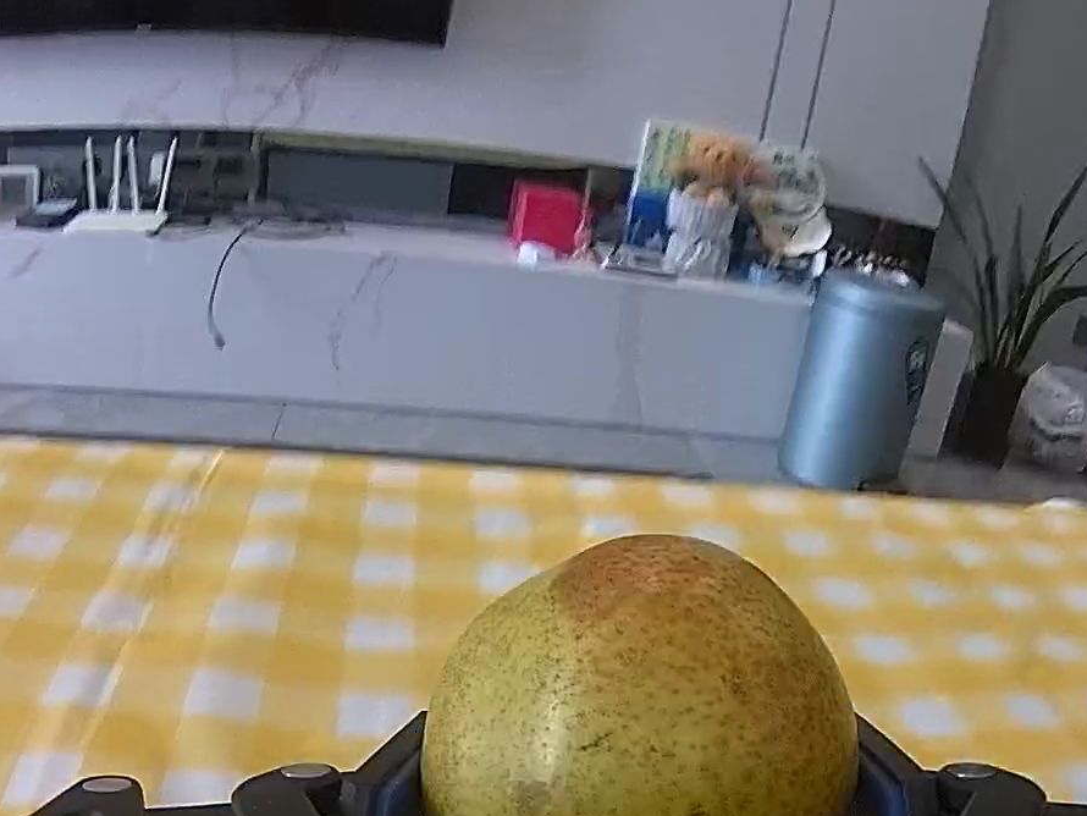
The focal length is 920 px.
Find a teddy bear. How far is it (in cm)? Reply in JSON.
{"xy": [711, 169], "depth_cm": 174.2}
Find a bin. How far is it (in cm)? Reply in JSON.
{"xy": [857, 382], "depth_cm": 160.0}
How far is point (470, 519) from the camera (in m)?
0.51
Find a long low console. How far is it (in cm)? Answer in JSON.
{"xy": [302, 309], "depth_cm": 153.1}
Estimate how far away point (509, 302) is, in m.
1.62
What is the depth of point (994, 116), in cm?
190.2
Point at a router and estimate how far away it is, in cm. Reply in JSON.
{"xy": [114, 221], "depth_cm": 143.6}
